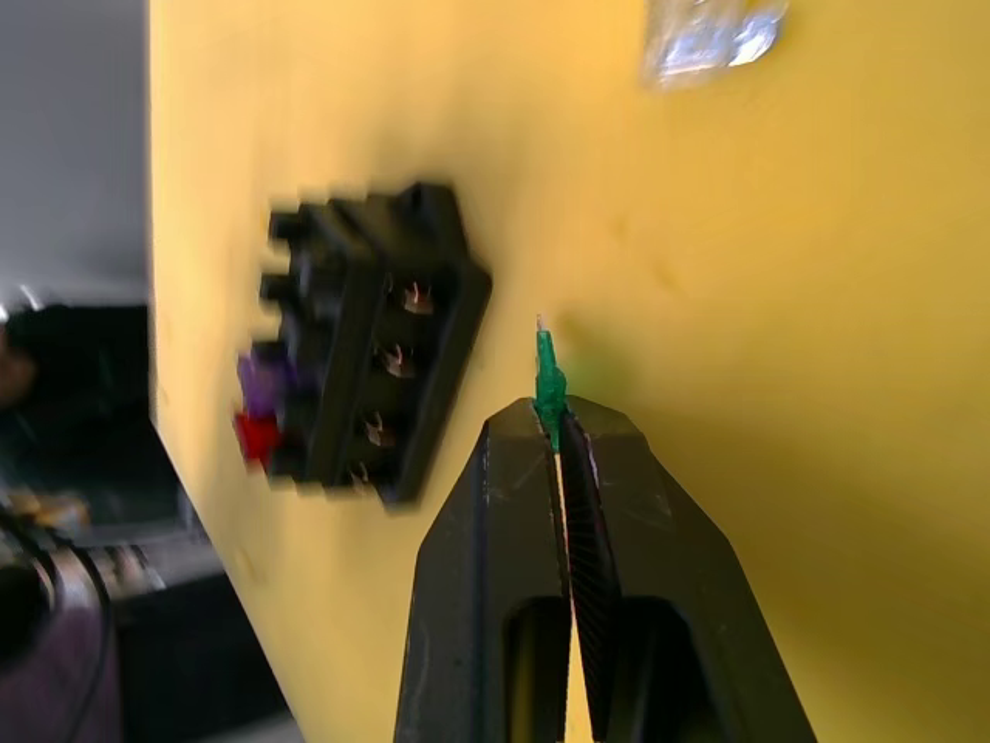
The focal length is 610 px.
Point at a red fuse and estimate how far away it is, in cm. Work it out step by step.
Position in the image: (259, 437)
Edges: (254, 418), (267, 466)
Span in the image = √((267 - 254)² + (466 - 418)²) = 50 px
True span ≈ 1.1 cm
Depth = focal length × true span / span in the image = 610 × 1.1 / 50 = 13.4 cm
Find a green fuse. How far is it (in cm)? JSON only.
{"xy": [551, 383], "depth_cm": 9.6}
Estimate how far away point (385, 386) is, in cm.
13.1
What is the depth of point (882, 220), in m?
0.065
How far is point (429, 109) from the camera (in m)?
0.137
